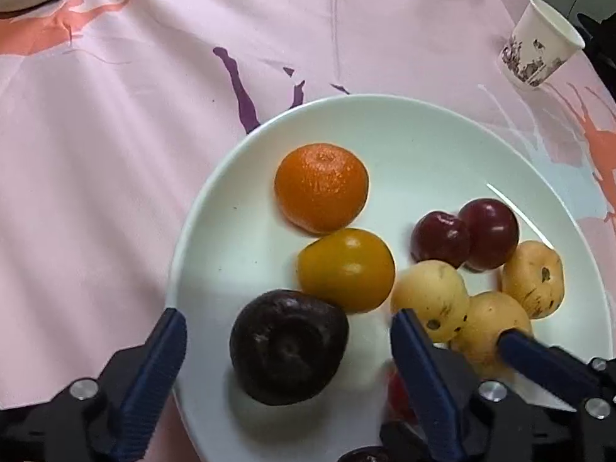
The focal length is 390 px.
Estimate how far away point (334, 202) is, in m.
0.173
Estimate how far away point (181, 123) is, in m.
0.223
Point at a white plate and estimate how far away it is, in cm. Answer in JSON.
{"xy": [425, 156], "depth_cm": 22.9}
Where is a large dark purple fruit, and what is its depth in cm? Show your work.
Position in the image: (288, 338)
Opposite edges: (232, 329), (338, 367)
Apparent size = √((338 − 232)² + (367 − 329)²) = 113 px
True size ≈ 4.5 cm
Depth = focal length × true size / apparent size = 390 × 4.5 / 113 = 15.5 cm
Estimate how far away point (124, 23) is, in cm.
26.1
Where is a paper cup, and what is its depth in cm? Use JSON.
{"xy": [543, 39], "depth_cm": 27.8}
